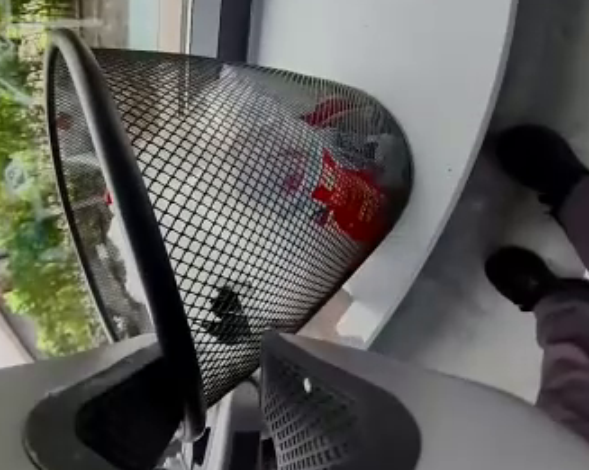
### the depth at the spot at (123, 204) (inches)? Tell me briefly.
Roughly 2.6 in from the viewpoint.

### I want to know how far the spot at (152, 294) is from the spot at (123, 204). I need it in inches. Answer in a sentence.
It comes to 1.1 in.

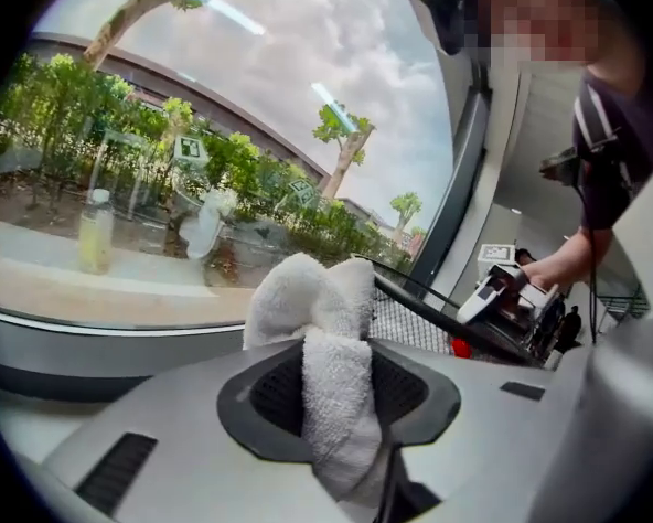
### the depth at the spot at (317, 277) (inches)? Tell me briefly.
Roughly 3.7 in from the viewpoint.

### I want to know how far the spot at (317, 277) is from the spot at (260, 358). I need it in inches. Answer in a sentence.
It comes to 2.0 in.

